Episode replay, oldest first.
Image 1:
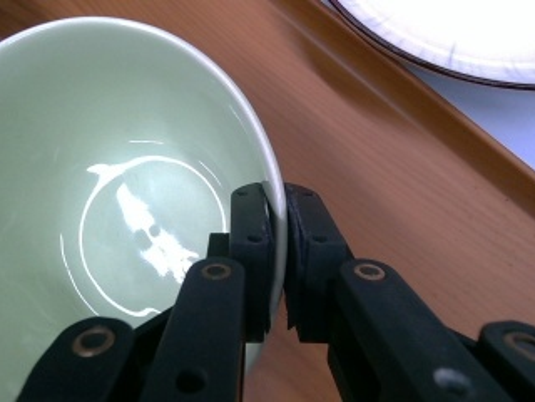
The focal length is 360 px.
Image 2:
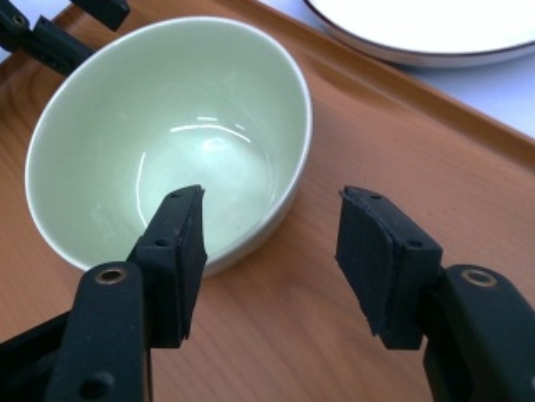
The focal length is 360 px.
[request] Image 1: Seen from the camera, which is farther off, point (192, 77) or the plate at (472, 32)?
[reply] plate at (472, 32)
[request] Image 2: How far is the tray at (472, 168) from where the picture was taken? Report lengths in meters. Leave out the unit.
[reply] 0.182
